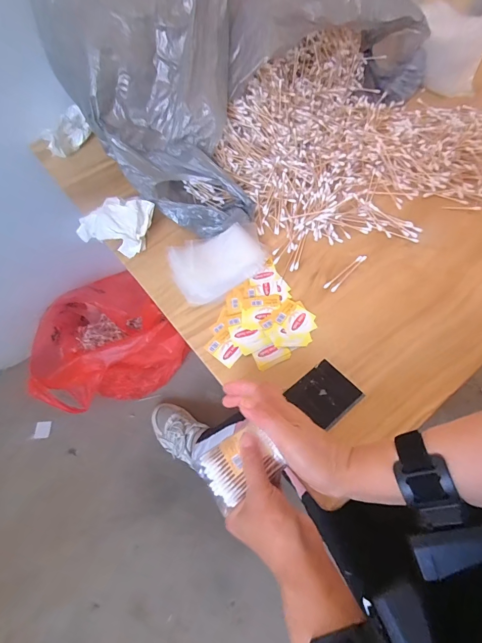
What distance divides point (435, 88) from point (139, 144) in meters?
0.542

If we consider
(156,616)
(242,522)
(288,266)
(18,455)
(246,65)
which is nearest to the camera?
(242,522)

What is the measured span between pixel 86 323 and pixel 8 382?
0.291 meters

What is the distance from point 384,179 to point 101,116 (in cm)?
42.1

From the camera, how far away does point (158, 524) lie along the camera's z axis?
819 millimetres

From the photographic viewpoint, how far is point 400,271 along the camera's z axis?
1.526 feet

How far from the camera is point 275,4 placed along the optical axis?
516 mm

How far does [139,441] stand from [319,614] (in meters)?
0.742

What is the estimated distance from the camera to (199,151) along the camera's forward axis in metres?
0.502

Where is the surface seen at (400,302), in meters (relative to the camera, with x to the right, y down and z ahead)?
(0.200, -0.024, 0.443)

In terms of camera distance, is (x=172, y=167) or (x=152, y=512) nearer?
(x=172, y=167)

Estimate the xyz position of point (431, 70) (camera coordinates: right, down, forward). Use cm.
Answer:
(33.1, -43.8, 61.6)

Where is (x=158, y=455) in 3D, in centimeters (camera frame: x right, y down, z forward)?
(-21.0, 33.9, 89.6)

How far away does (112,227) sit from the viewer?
1.620 ft

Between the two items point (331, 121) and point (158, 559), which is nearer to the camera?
point (331, 121)

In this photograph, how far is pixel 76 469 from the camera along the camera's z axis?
89.0cm

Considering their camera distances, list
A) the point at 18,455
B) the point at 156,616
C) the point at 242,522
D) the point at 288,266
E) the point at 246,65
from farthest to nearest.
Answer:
the point at 18,455 > the point at 156,616 > the point at 246,65 > the point at 288,266 > the point at 242,522

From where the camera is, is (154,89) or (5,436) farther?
(5,436)

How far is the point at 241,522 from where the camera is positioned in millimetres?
313

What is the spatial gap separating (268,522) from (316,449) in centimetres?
7.6

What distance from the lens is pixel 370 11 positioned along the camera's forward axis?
0.544 meters

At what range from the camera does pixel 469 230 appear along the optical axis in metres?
0.489

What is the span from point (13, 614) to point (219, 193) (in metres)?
0.972
